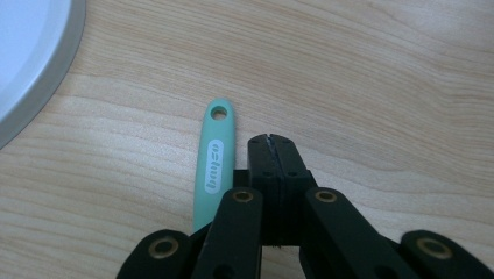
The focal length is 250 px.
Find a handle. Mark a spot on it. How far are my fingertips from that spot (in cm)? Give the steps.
Where the fingertips would meet: pixel (266, 154), depth ~ 11.2 cm
Handle: pixel (214, 162), depth ~ 11.3 cm
Forward = object depth - fingertip depth = 11.3 - 11.2 = 0.1 cm
Right of the fingertips ~ -2.3 cm
Down from the fingertips ~ 0.4 cm
Distance = sqrt(forward**2 + right**2 + down**2) = sqrt(0.1**2 + (-2.3)**2 + 0.4**2) = 2.3 cm
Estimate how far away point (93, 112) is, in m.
0.130
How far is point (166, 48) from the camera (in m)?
0.142
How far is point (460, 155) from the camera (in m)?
0.122
